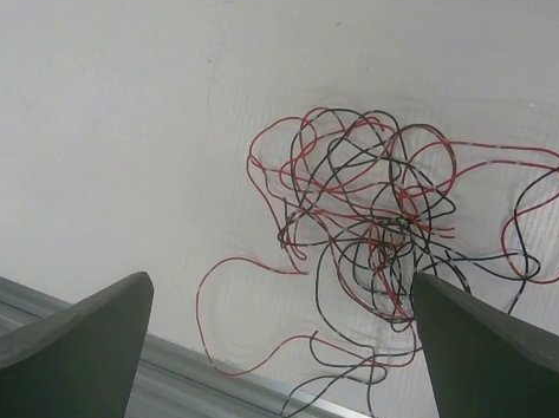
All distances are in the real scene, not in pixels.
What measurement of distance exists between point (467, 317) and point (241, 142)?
256mm

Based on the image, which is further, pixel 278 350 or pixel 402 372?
pixel 278 350

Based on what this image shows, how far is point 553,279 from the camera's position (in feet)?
0.882

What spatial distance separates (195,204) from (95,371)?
0.255 m

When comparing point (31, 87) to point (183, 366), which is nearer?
point (183, 366)

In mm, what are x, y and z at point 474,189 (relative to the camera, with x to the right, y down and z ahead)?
(120, -12, 283)

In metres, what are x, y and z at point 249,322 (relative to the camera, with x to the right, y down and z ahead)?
(-0.022, 0.087, 0.346)

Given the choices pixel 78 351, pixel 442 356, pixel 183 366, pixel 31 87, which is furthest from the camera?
pixel 31 87

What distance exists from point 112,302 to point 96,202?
0.985 ft

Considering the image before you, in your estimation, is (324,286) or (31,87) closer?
(324,286)

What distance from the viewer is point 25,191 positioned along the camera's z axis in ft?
1.395

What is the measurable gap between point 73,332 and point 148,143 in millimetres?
292

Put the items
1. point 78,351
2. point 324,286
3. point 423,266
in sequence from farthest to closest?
1. point 324,286
2. point 423,266
3. point 78,351

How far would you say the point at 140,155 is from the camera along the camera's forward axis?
0.374 meters

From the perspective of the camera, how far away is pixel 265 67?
12.97 inches

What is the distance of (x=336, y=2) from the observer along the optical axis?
1.013ft

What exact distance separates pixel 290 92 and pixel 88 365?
25.5 cm

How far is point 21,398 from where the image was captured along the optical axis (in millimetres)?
77

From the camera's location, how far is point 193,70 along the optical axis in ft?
1.152

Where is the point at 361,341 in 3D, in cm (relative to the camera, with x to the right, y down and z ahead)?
(5.7, 9.2, 31.5)

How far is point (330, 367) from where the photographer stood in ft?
1.066

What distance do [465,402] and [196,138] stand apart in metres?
0.287

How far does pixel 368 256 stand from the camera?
309mm
